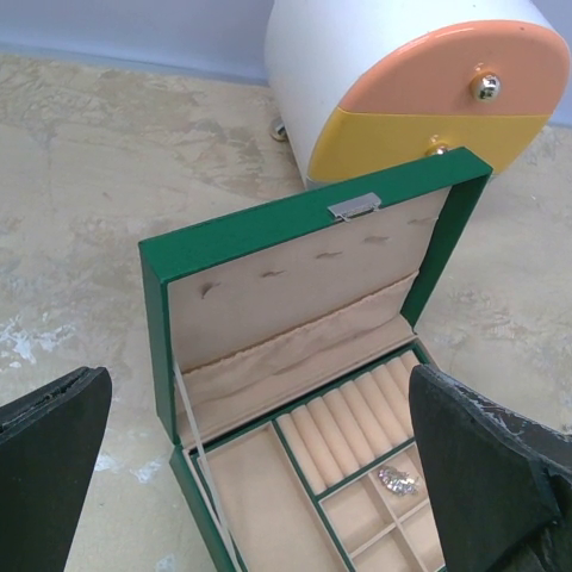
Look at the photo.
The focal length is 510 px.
### Which is nearer to the fingers' tips: the box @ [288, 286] or the jewelry?
A) the jewelry
B) the box
B

